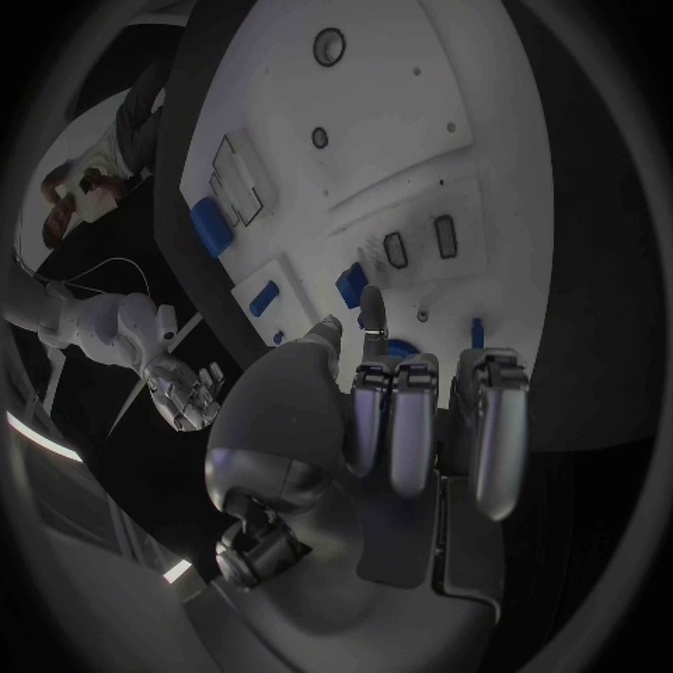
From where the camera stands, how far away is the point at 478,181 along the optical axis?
0.271 feet

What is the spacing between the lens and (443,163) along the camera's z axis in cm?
8.7

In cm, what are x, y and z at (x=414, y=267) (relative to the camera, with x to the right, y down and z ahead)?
(5.6, -4.2, 13.2)

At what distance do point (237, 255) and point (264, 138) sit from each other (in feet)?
0.492

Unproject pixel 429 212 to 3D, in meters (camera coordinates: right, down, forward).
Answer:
(0.057, -0.063, 0.103)

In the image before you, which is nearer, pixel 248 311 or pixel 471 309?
pixel 471 309

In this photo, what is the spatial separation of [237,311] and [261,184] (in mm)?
280

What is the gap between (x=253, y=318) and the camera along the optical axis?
0.309 meters

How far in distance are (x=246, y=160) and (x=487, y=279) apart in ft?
0.692

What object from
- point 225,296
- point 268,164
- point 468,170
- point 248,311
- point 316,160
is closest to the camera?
point 468,170

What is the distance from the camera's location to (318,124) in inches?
3.84

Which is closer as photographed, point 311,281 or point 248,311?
point 311,281

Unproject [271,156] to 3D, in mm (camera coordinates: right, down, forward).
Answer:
(-59, -126, 133)

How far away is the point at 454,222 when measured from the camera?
0.098 metres

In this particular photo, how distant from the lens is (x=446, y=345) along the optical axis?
168 mm

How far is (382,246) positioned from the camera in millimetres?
134

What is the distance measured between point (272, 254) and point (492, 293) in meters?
0.220

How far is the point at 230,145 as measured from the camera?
0.116m

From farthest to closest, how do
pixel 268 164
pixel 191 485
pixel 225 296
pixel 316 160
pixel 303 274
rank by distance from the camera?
1. pixel 191 485
2. pixel 225 296
3. pixel 303 274
4. pixel 268 164
5. pixel 316 160

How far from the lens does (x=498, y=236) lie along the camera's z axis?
0.303ft

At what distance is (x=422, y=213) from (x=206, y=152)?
23.8 cm

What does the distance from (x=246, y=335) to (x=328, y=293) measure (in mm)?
314

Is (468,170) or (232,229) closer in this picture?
(468,170)
